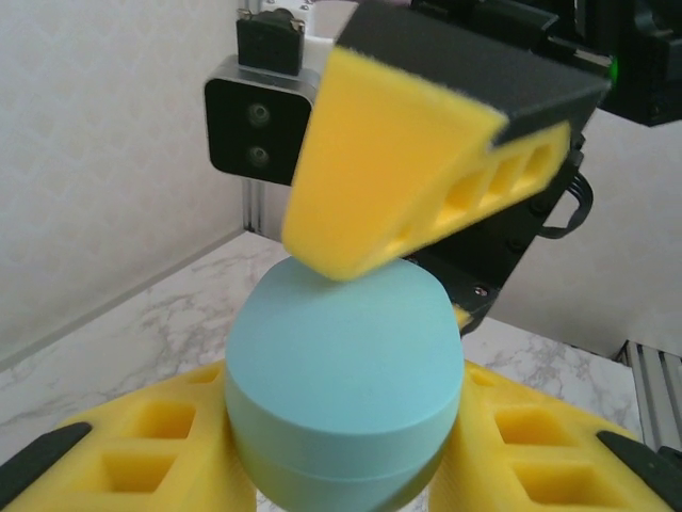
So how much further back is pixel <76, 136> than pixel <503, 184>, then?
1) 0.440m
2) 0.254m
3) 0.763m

1)

